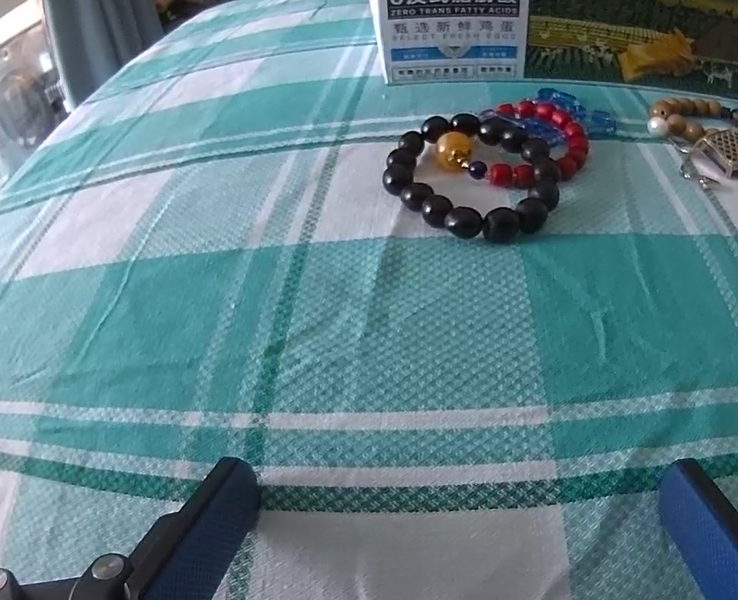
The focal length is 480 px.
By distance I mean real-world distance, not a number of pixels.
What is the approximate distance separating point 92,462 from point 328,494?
3.11 inches

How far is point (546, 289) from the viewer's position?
146mm

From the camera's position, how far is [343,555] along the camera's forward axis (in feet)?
0.328

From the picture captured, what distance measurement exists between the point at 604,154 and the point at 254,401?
18.6 cm

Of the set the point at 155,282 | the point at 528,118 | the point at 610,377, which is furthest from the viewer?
the point at 528,118

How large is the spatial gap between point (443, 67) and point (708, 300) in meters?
0.209

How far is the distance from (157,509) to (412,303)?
99mm

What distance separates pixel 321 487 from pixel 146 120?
309 millimetres

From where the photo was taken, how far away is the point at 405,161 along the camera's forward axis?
0.642 ft

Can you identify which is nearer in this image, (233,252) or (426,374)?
(426,374)

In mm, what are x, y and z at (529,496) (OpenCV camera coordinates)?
(37, 47, 102)

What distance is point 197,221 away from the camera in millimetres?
202

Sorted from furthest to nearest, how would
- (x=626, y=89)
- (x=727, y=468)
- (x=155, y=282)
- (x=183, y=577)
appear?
1. (x=626, y=89)
2. (x=155, y=282)
3. (x=727, y=468)
4. (x=183, y=577)

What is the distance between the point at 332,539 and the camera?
10.3 centimetres

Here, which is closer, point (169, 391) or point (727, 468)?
point (727, 468)

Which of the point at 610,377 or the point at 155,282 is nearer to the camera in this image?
the point at 610,377

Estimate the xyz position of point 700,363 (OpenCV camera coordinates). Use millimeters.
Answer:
(99, 18, 117)

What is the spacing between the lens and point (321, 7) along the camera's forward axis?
0.483m

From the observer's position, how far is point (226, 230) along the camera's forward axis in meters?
0.193

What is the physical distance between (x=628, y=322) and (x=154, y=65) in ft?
1.650

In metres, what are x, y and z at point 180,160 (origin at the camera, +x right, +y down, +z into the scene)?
(-0.110, -0.079, 0.249)

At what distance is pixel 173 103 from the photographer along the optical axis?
32.0 centimetres

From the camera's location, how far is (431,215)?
0.556ft
